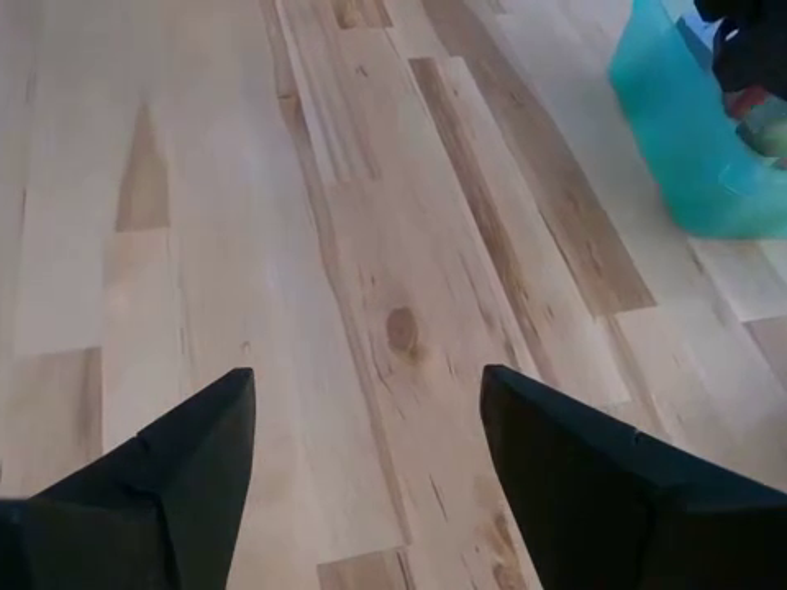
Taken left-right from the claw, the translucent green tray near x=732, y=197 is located 22.3 cm right.
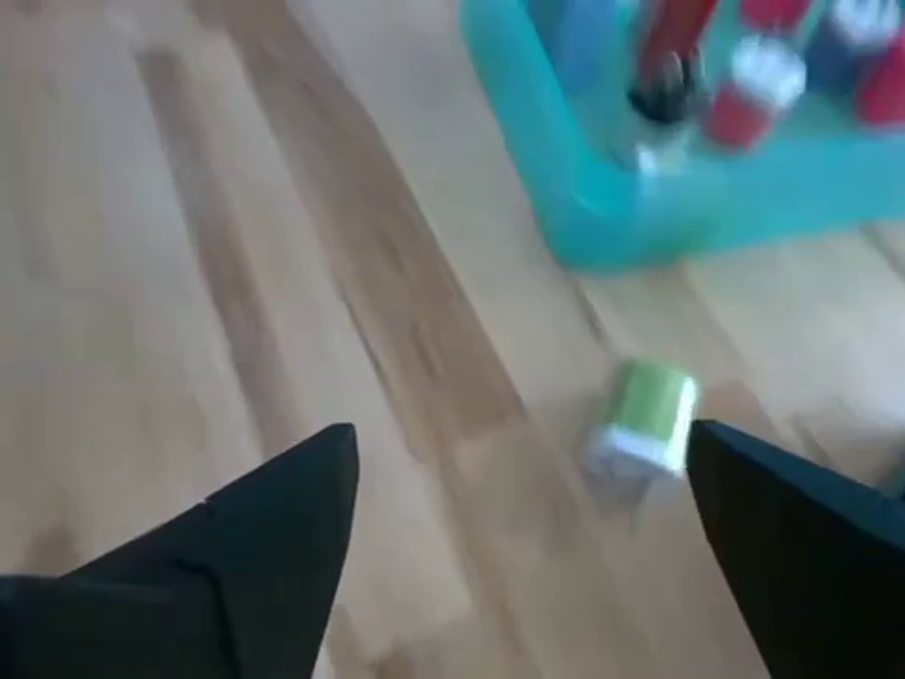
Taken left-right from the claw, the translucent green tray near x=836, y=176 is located 12.8 cm right.
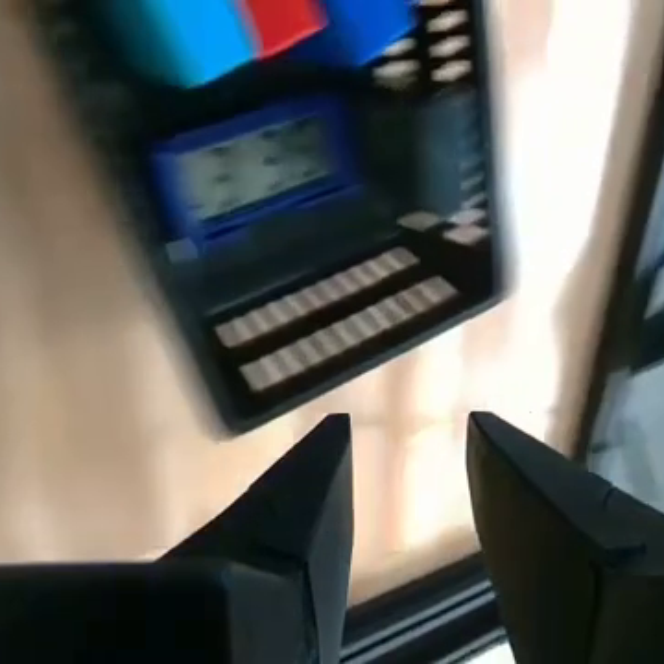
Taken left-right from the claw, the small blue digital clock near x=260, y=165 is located 4.4 cm left.
